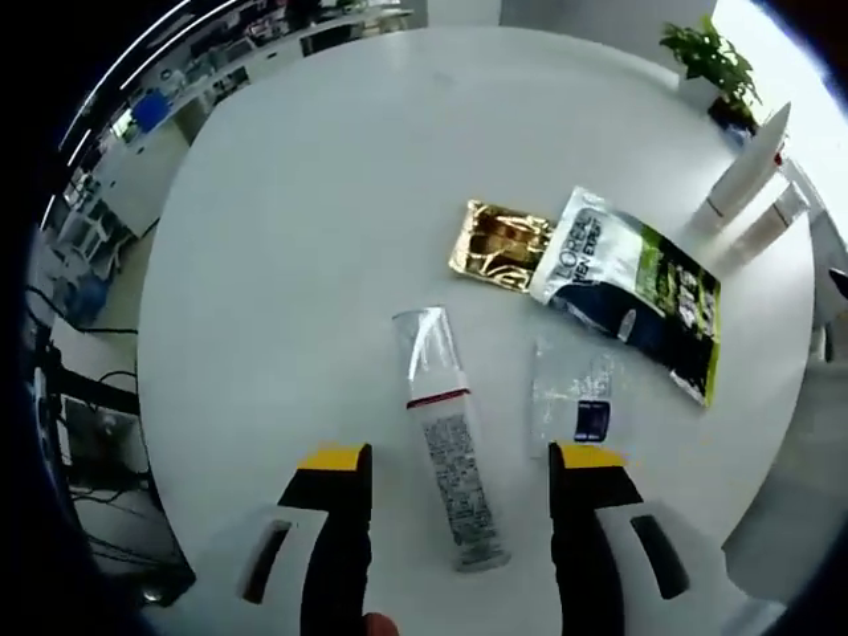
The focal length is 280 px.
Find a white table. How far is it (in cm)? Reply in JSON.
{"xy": [292, 240], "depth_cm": 16.9}
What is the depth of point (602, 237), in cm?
17.0
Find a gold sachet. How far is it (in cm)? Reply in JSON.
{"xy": [501, 244], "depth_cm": 16.6}
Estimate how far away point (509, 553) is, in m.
0.107
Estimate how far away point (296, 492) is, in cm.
7.1
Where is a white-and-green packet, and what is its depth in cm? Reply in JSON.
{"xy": [640, 284], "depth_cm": 15.6}
